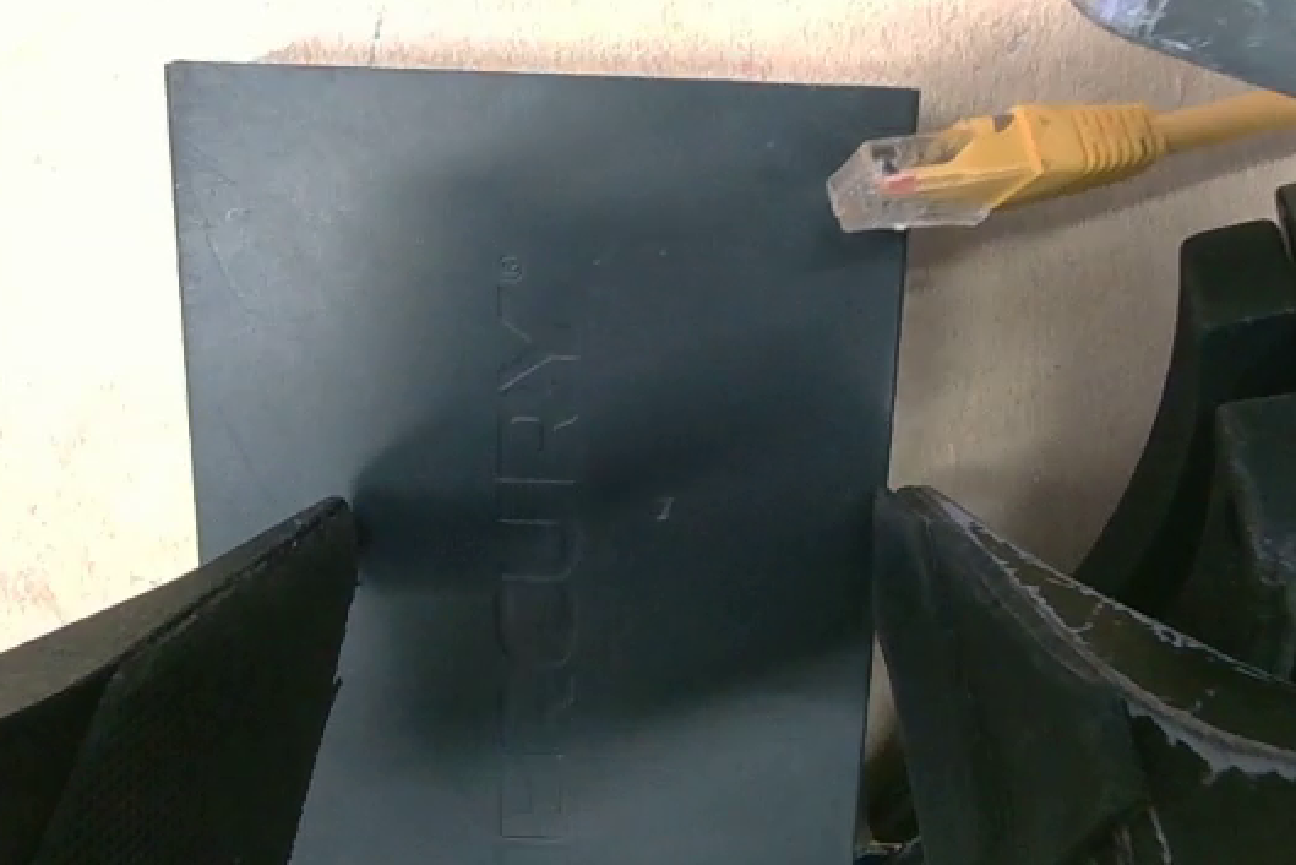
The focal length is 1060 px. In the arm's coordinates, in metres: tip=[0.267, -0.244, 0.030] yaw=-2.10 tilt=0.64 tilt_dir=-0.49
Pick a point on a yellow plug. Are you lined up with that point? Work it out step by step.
Yellow plug: pixel (917, 180)
Where the gripper would land if lowered vertically: (628, 507)
Error right in the picture ≈ 0.035 m
Error up in the picture ≈ 0.047 m
Picture right, in the arm's axes = (cos(yaw), sin(yaw)) = (cos(-2.10), sin(-2.10)) = (-0.505, -0.863)
Picture up, in the arm's axes = (-sin(yaw), cos(yaw)) = (0.863, -0.505)
Move = error right × picture right + error up × picture up = 0.035 × (-0.505, -0.863) + 0.047 × (0.863, -0.505) = (0.023, -0.054) m
Target = tip + move = (0.267, -0.244) + (0.023, -0.054) = (0.290, -0.298) m
Distance to move = √(0.023² + (-0.054)²) = 0.059 m
Lined up (within 0.02 m)? 0.059 ≥ 0.02, so no
